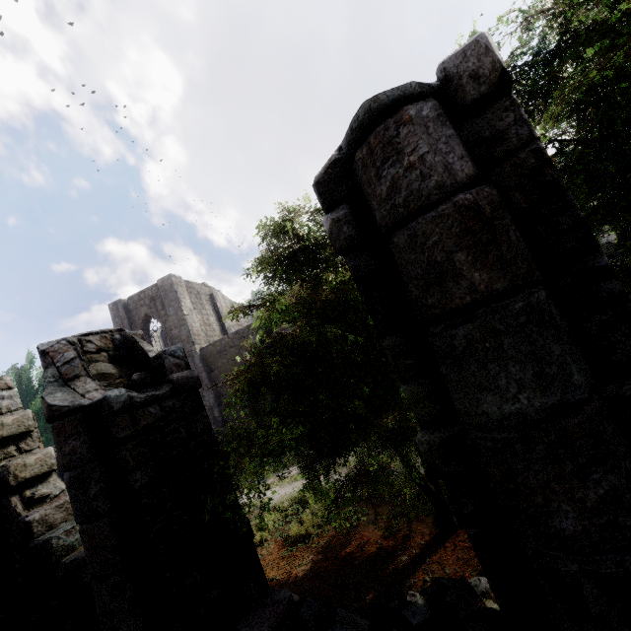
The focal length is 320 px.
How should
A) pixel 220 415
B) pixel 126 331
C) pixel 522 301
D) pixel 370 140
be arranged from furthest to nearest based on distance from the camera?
pixel 220 415, pixel 126 331, pixel 370 140, pixel 522 301

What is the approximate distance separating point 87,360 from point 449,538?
25.1 feet

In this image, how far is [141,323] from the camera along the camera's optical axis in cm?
2389

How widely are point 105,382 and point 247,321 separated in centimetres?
2924

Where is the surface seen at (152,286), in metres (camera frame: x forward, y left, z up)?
(23.89, 12.36, 2.20)

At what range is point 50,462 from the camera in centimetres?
628

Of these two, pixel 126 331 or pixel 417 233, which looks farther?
pixel 126 331

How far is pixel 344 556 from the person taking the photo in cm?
738

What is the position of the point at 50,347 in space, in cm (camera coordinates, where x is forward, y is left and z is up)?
(438, 368, -45)

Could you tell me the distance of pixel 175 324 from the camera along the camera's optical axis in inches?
901

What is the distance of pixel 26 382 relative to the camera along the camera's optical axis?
25.9 meters

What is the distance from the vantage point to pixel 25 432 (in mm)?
6516

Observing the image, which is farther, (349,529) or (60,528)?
(349,529)

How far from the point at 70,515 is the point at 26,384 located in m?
27.9

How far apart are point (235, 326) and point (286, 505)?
21.0 metres

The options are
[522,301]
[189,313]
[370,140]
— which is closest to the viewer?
[522,301]

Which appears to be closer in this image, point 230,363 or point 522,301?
point 522,301

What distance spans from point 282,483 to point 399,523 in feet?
22.2

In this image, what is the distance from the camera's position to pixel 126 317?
23.9m

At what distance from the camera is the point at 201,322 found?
25.0 meters

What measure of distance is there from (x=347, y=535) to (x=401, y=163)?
9083mm

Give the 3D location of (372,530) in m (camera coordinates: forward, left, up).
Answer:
(7.93, -1.43, -5.42)

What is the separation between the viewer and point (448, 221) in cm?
169
